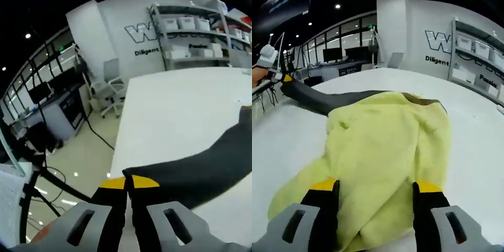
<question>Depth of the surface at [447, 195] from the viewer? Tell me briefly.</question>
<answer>9.9 cm.</answer>
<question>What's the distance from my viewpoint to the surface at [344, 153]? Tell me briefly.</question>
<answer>The camera is 13.5 cm from the surface at [344, 153].</answer>
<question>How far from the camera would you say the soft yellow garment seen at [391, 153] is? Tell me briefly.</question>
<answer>Approximately 13.1 cm.</answer>
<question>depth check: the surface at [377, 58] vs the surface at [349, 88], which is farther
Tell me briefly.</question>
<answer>The surface at [377, 58] is further.</answer>
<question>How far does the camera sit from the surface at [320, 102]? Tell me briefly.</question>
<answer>Maybe 26.4 cm.</answer>
